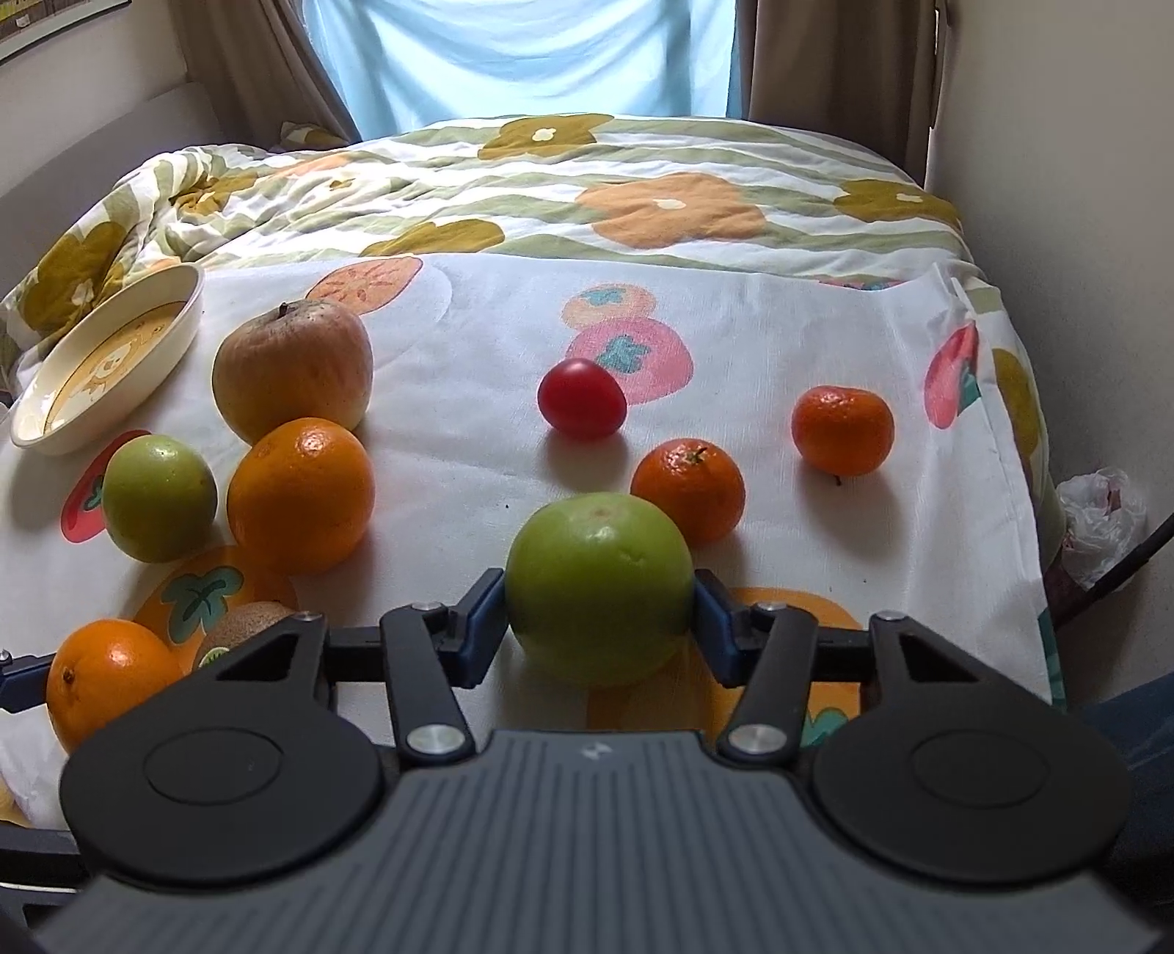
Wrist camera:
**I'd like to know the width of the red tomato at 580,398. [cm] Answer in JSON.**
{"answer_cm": 4}

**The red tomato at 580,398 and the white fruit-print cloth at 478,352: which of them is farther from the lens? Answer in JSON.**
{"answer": "white fruit-print cloth"}

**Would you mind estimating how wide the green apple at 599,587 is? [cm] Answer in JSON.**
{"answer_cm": 4}

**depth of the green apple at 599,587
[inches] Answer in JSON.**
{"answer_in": 5}

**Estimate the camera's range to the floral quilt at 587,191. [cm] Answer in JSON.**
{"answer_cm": 82}

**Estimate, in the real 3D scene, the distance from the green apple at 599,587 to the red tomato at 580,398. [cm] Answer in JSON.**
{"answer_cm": 10}

